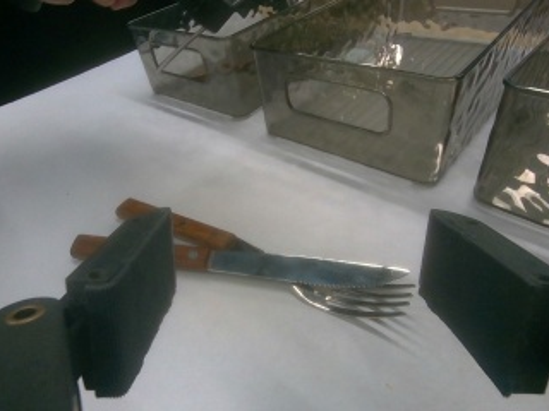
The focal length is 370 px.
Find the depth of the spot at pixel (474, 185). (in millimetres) Measured from the camera, the spot at pixel (474, 185) is 247 millimetres away.
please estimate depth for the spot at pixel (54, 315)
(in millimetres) The spot at pixel (54, 315) has a depth from the camera of 60 millimetres.
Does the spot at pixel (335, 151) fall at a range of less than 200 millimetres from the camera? Nope.
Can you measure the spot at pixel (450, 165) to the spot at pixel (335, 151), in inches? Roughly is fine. The real-world distance between the spot at pixel (450, 165) and the spot at pixel (335, 151) is approximately 3 inches.
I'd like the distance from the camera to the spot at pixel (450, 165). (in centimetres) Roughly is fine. Looking through the camera, the spot at pixel (450, 165) is about 26 centimetres away.
